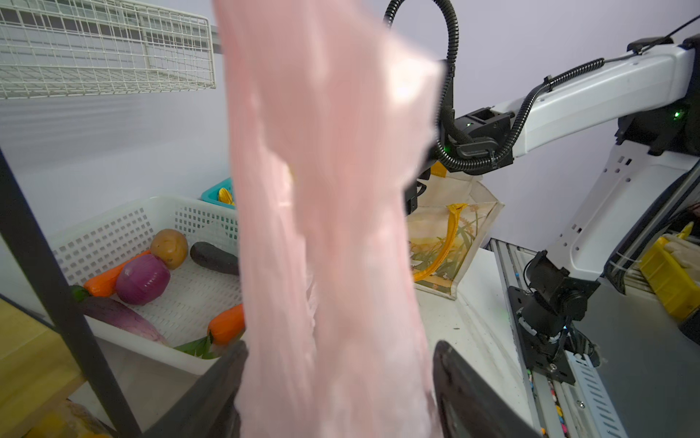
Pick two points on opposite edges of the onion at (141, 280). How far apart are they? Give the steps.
Actual span ≈ 6.6 cm
Edges: (130, 262), (153, 299)
Apparent span = sqrt((153 - 130)^2 + (299 - 262)^2) = 44 px
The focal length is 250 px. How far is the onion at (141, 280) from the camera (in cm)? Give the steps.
Distance from the camera = focal length * actual span / apparent span = 250 * 6.6 / 44 = 37.5 cm
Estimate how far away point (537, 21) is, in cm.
54.3
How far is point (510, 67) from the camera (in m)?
0.588
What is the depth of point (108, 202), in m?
0.436
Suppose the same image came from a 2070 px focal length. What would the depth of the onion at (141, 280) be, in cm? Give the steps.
Distance from the camera = focal length * actual span / apparent span = 2070 * 6.6 / 44 = 310.5 cm
